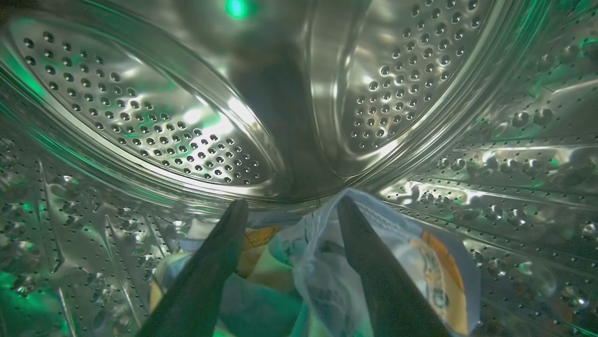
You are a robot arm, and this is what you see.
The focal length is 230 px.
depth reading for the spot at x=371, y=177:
0.30 m
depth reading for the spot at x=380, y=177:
0.30 m
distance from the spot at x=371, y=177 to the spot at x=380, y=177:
0.01 m
